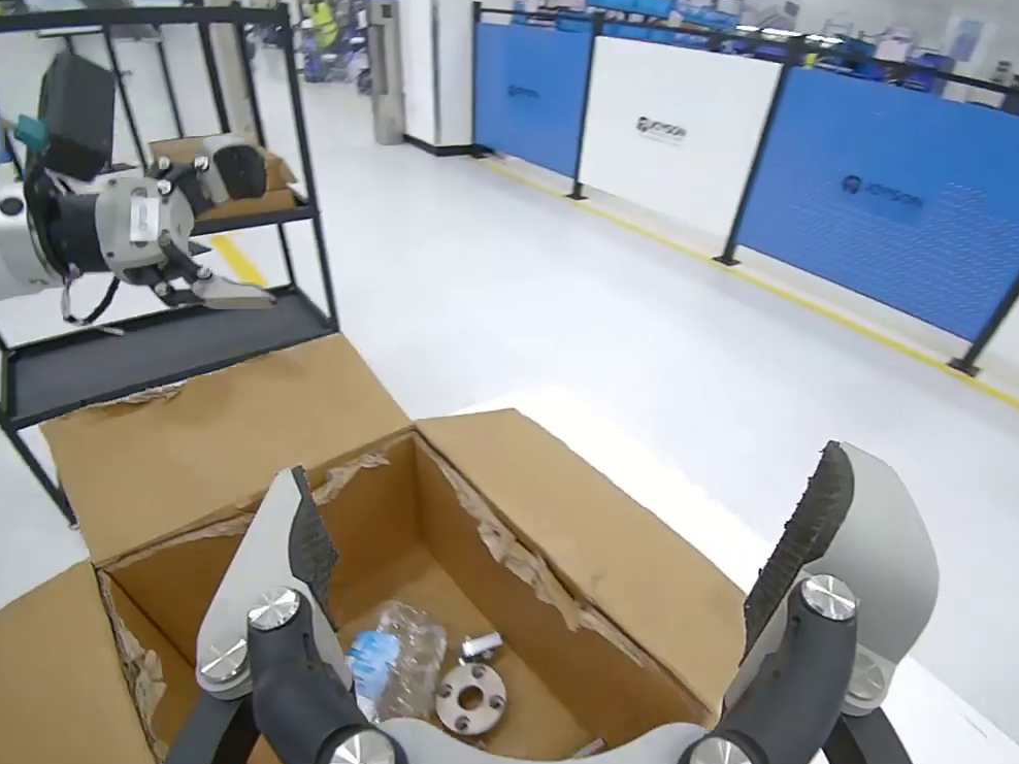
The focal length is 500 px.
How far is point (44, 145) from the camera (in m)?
0.261
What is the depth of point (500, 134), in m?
3.759
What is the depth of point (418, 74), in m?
3.572
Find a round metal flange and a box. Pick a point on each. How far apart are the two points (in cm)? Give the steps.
Round metal flange: pixel (473, 686), depth ≈ 40.1 cm
Box: pixel (483, 523), depth ≈ 37.0 cm
Offset in the image plane ≈ 13.6 cm
Depth offset = 40.1 − 37.0 = 3.1 cm
Straight-line distance = √(offset in the image plane² + depth offset²) = √(13.6² + 3.1²) = 13.9 cm
